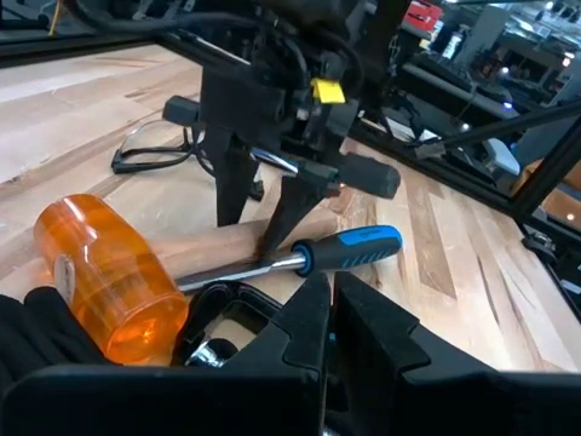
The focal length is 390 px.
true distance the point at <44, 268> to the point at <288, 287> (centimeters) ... 17
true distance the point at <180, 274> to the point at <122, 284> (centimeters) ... 6
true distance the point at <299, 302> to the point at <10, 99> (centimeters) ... 41
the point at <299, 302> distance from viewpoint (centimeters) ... 8
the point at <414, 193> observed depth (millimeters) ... 617
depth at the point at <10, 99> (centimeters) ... 37
